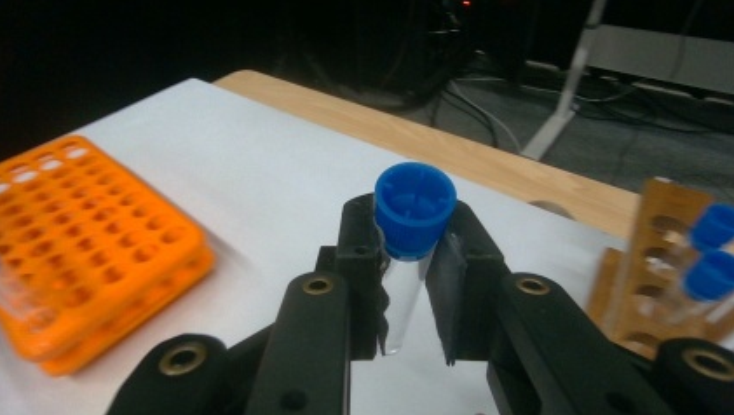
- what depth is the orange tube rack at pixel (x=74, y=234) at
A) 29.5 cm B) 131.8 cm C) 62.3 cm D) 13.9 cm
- A)
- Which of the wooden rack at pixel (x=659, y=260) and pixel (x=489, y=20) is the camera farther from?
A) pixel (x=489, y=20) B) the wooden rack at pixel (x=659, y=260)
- A)
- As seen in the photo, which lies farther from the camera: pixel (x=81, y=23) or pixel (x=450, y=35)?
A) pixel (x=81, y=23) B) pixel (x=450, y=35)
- B)
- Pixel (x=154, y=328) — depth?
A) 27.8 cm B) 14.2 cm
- A)
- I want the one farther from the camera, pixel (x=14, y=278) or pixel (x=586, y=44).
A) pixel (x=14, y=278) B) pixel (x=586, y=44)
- B)
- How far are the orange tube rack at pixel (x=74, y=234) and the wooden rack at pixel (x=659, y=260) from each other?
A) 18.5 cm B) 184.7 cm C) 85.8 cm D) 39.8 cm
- D)
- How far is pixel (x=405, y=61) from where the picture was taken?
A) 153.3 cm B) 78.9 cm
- A)
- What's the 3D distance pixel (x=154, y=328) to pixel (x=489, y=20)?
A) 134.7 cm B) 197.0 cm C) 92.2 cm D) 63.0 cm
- B)
